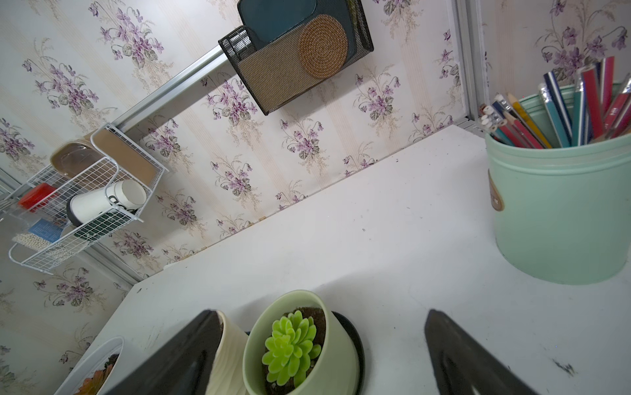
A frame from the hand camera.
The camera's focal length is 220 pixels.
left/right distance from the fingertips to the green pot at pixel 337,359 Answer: Right by 0.017m
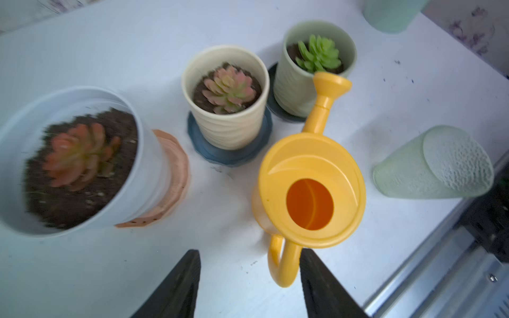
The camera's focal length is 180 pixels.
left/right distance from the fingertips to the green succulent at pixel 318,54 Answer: Right by 0.091m
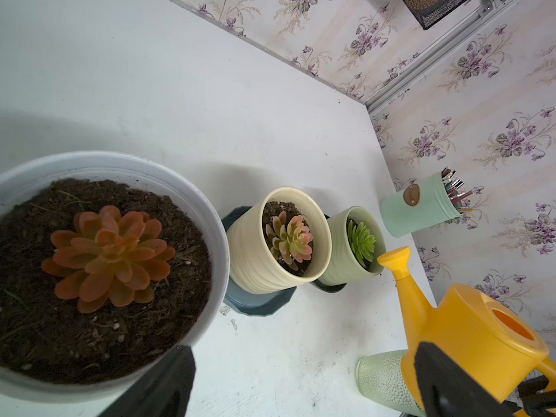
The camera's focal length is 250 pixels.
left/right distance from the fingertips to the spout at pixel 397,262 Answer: Right by 0.111m
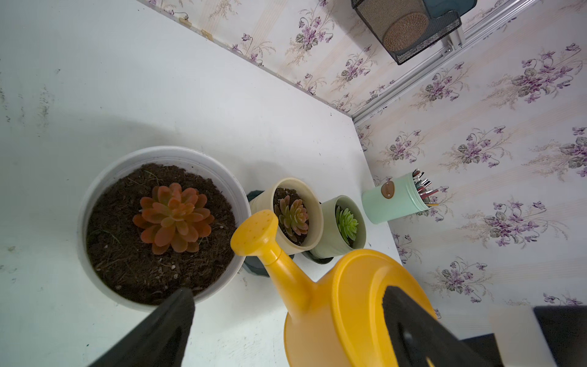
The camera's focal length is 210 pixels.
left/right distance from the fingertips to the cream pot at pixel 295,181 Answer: Right by 0.008m
